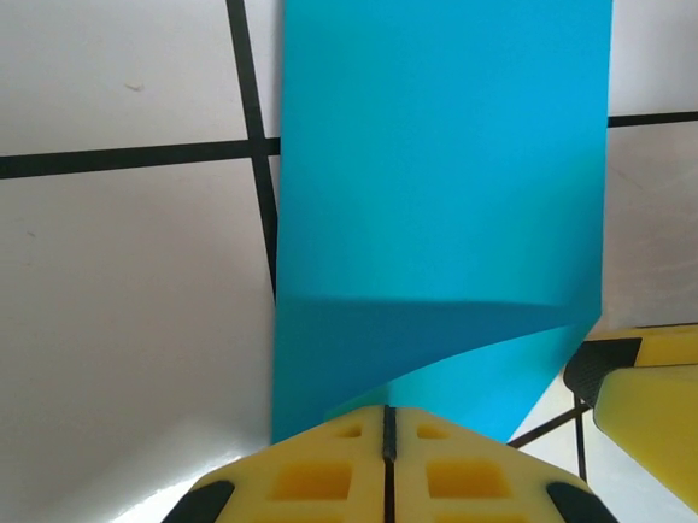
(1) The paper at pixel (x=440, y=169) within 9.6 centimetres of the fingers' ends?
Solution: yes
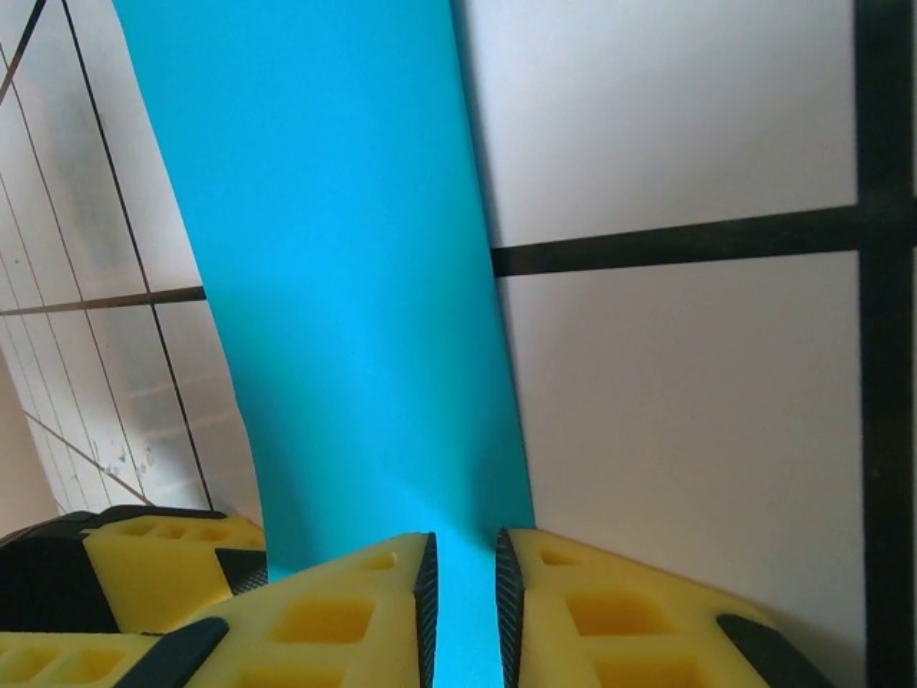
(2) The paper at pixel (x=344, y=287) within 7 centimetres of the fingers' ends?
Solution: yes
